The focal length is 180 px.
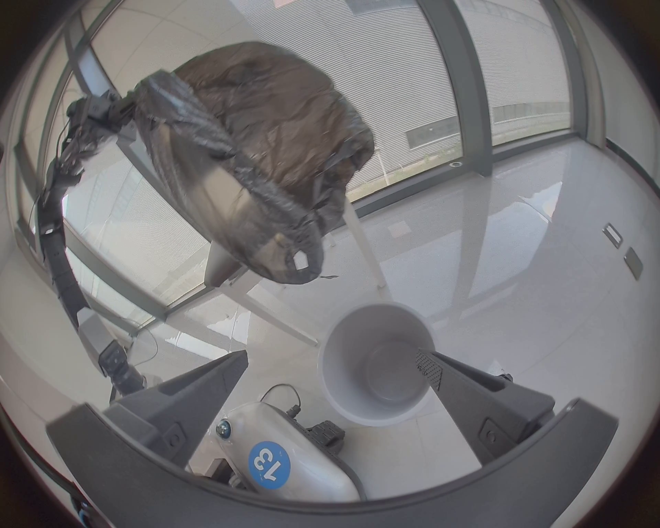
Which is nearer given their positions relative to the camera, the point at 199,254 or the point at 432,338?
the point at 432,338

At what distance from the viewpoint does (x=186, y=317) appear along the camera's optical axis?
1209 millimetres

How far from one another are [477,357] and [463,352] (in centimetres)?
4.3

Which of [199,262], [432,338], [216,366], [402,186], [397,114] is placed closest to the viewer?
[216,366]

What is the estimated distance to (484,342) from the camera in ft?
1.21

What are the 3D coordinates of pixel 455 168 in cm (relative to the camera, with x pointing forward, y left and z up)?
(75.9, -67.6, 51.1)

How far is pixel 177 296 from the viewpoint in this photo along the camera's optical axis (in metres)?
1.33

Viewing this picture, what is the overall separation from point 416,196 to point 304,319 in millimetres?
836

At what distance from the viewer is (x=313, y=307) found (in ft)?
2.40

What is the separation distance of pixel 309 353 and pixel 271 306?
1.163ft

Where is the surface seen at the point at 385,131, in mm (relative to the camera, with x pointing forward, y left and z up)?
(707, -262, 629)

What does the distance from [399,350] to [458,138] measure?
1092 mm

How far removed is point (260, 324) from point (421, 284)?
73.0 centimetres

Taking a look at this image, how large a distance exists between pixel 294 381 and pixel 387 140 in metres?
1.11

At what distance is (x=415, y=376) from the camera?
0.40m

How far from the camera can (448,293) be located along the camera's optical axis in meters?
0.51

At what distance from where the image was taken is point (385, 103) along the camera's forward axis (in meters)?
0.61

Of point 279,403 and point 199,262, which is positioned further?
point 199,262

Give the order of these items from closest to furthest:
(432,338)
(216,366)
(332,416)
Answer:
(216,366), (432,338), (332,416)

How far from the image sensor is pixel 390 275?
658 millimetres

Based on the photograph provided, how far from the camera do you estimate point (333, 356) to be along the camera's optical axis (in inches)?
14.17

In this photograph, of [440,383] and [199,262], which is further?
[199,262]

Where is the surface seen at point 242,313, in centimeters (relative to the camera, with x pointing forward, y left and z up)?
(91.2, 48.9, -28.0)
